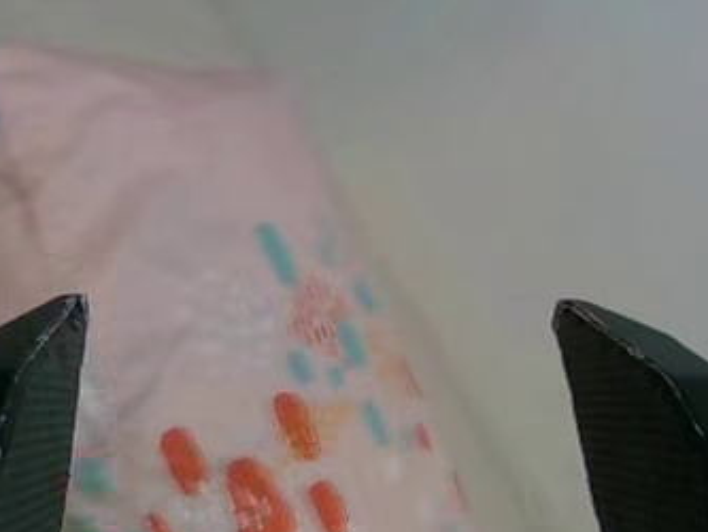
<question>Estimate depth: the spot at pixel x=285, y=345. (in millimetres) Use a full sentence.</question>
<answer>The spot at pixel x=285, y=345 sits 453 millimetres from the camera.</answer>
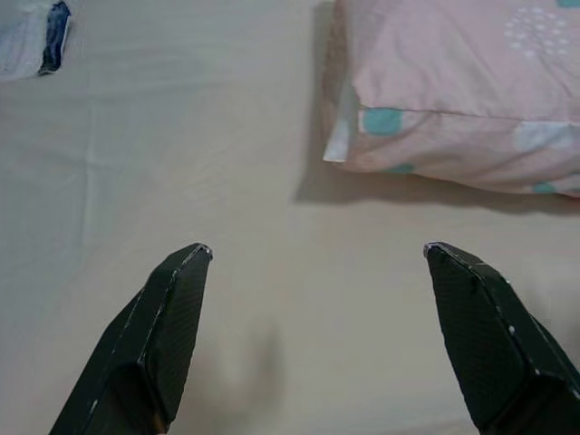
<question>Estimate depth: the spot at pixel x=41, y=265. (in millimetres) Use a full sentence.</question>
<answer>The spot at pixel x=41, y=265 sits 440 millimetres from the camera.</answer>
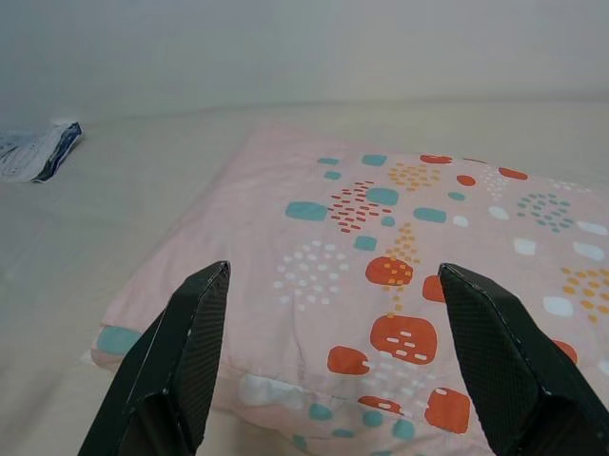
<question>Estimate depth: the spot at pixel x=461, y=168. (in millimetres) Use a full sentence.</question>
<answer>The spot at pixel x=461, y=168 sits 407 millimetres from the camera.</answer>
